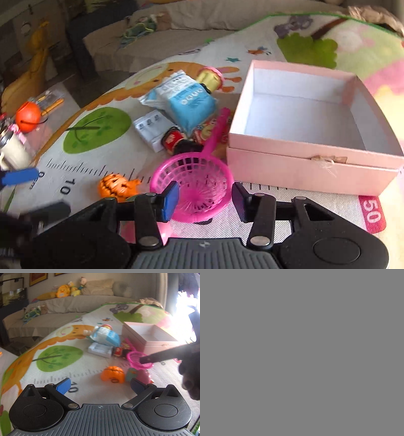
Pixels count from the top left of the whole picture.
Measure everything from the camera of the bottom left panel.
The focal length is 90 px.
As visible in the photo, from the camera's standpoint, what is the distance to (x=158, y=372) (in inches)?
9.52

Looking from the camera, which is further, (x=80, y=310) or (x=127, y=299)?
(x=80, y=310)

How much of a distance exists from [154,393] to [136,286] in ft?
4.958

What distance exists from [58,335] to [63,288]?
4.558ft

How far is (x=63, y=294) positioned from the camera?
1234mm

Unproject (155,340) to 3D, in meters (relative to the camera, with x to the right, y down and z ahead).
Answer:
(0.278, -0.075, 0.408)

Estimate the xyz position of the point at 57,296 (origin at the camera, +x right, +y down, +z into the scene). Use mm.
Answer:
(-735, -1013, 1253)

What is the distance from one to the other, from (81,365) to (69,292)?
152.8cm

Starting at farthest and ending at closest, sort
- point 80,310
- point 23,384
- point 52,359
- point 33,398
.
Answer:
point 80,310
point 52,359
point 23,384
point 33,398

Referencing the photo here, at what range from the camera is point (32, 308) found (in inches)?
50.96

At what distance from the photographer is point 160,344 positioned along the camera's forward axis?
0.278 metres

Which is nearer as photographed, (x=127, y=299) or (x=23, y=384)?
(x=23, y=384)

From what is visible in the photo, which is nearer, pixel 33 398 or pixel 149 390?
pixel 33 398

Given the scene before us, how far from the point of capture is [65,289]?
1.215 m

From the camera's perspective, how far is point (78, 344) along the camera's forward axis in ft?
1.139

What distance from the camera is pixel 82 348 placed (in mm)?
326

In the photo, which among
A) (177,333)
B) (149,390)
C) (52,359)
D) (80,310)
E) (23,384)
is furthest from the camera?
(80,310)

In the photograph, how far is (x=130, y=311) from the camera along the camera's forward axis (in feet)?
1.995

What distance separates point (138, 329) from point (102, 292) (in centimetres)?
98.4

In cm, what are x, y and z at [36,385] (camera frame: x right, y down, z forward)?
(-15.8, 7.2, 18.5)

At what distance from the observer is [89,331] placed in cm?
40.2

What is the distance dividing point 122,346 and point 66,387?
0.243 meters

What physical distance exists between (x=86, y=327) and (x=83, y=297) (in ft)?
3.115
